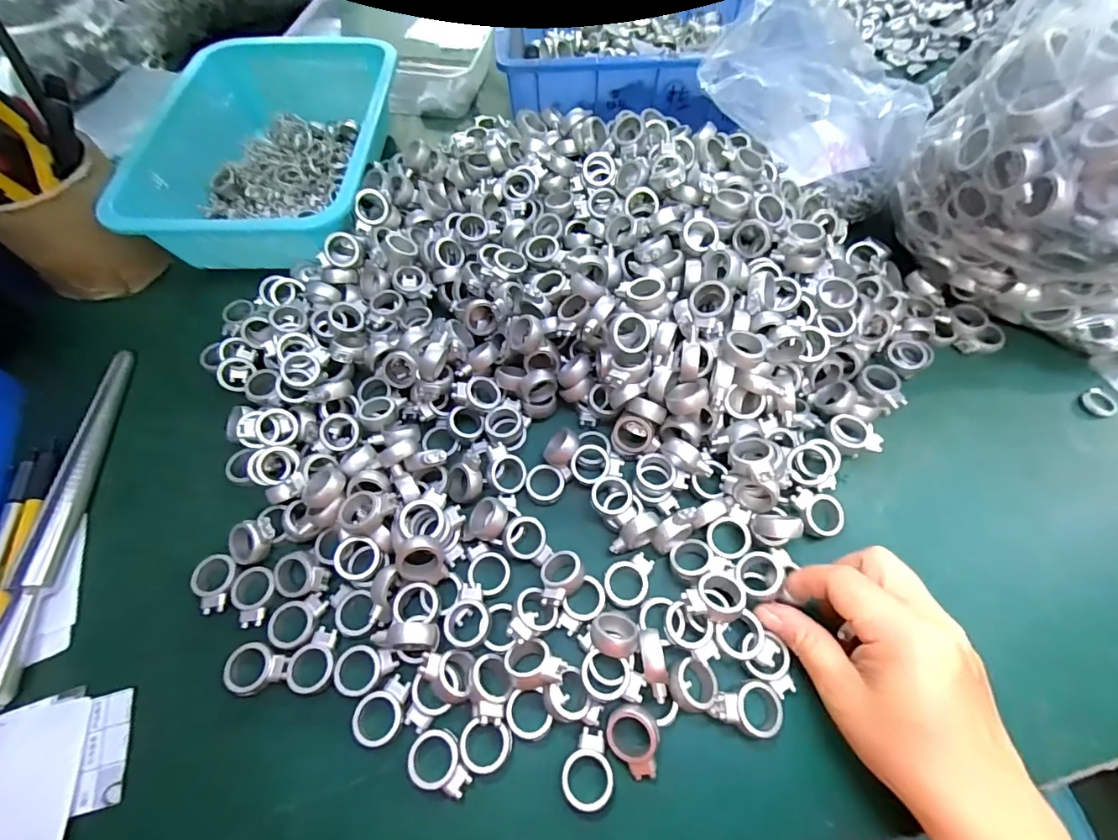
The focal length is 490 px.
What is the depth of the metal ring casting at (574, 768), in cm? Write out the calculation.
Edges: (586, 726), (586, 814)
Actual span: about 4.5 cm
Apparent span = 814 - 726 = 88 px
Depth = focal length * actual span / apparent span = 490 * 4.5 / 88 = 25.1 cm
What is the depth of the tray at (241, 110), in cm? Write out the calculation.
Edges: (99, 220), (394, 50)
Actual span: about 30.6 cm
Apparent span = sqrt((394 - 99)^2 + (220 - 50)^2) = 340 px
Depth = focal length * actual span / apparent span = 490 * 30.6 / 340 = 44.1 cm
